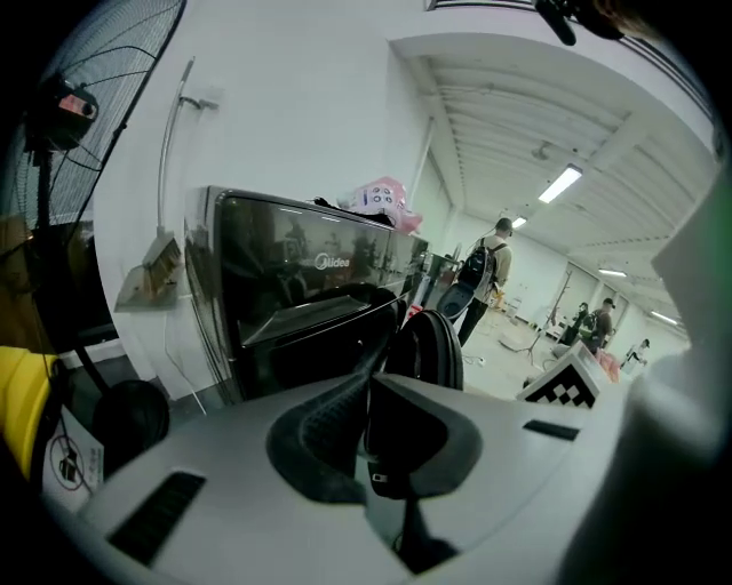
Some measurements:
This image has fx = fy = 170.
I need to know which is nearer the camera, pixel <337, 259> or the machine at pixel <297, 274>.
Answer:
The machine at pixel <297, 274>
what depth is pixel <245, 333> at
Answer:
5.0 inches
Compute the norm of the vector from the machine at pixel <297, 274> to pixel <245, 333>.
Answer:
2.7 inches
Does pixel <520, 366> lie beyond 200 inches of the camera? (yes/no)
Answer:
No
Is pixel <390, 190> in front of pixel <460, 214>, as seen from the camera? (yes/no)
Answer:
Yes
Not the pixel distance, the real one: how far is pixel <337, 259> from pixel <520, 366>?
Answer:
130.5 inches
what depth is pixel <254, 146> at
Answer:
20.8 inches
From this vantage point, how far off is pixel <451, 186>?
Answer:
135.4 inches
